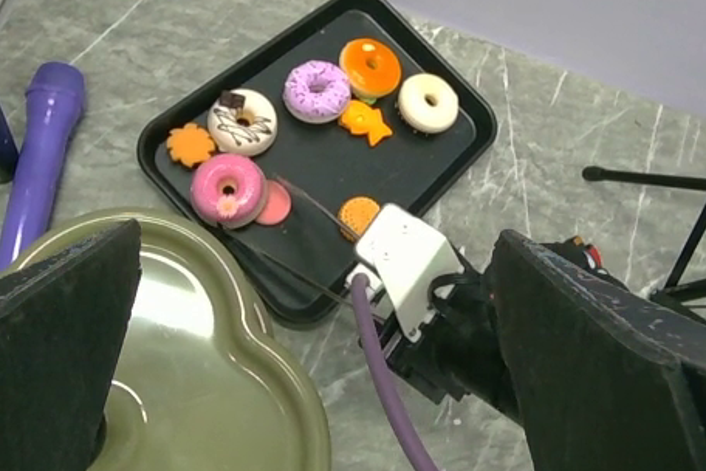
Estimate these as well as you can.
Exercise: find the lateral displacement from the fingertips to the pink donut at pixel (x=228, y=188). [cm] -> left 10 centimeters
Advance the TCP 10 centimeters along its approach direction: would it remain short of the pink donut at pixel (x=228, y=188)? -> yes
Can you see if the green stand at pixel (x=209, y=443) is left of the fingertips? -> yes
